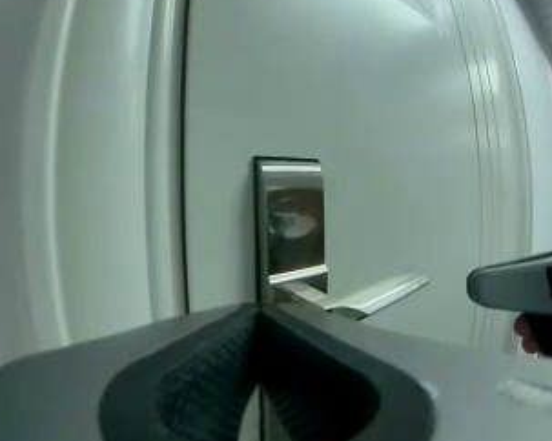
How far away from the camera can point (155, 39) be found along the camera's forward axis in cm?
17.1

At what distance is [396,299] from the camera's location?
228mm

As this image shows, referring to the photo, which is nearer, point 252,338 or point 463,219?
point 252,338

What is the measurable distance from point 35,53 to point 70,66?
26mm

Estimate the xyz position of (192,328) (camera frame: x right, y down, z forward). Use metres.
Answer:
(-0.027, 0.037, 0.088)

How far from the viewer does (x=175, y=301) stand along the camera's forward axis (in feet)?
0.67

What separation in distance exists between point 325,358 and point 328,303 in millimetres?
146

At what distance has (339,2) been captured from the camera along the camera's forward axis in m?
0.26

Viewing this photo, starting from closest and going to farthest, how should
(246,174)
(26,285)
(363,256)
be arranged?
(26,285)
(246,174)
(363,256)

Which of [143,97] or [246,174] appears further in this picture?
[246,174]

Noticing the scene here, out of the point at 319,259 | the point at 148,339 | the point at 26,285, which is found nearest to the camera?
the point at 148,339

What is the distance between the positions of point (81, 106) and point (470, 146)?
1.918 feet

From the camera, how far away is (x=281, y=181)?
22.9 cm

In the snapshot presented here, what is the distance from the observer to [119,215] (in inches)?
6.60

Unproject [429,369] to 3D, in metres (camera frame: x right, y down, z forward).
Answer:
(0.040, 0.040, 0.065)

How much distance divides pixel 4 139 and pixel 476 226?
2.170 feet

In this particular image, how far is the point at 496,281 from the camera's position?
0.14 meters

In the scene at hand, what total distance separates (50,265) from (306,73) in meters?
0.26

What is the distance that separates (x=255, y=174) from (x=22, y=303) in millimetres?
192

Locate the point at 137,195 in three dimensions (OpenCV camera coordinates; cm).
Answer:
(-9.5, -1.5, 17.6)

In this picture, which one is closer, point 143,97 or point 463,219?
point 143,97

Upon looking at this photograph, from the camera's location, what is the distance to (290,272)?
0.24 m

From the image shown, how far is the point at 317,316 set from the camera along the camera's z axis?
4.04 inches
